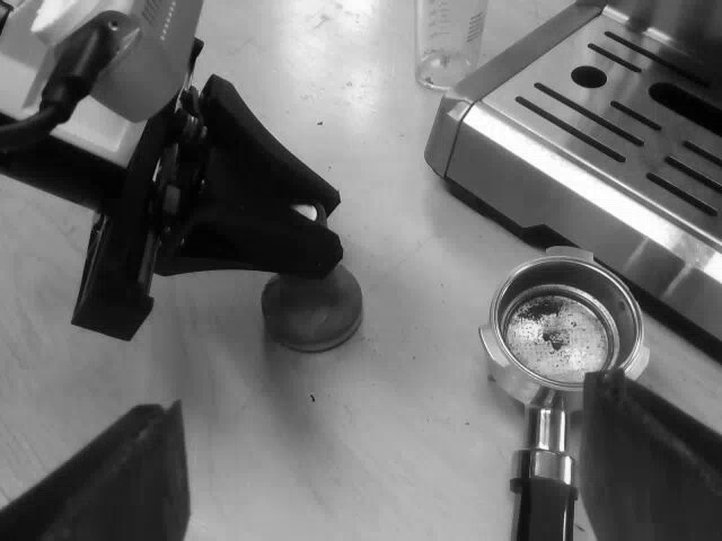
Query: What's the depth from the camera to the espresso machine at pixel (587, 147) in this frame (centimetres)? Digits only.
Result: 34.1
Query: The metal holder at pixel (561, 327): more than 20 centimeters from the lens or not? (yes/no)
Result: Yes
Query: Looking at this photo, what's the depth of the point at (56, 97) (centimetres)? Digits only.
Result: 18.0
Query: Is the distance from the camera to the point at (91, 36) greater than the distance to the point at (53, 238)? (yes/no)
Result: No
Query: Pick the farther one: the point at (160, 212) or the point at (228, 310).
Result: point at (228, 310)
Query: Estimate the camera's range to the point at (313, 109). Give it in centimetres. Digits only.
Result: 44.6
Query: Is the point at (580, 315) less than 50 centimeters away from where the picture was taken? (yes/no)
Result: Yes
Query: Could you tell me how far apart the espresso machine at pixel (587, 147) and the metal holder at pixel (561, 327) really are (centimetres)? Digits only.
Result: 10.1
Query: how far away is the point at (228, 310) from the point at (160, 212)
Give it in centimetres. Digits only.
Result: 11.5
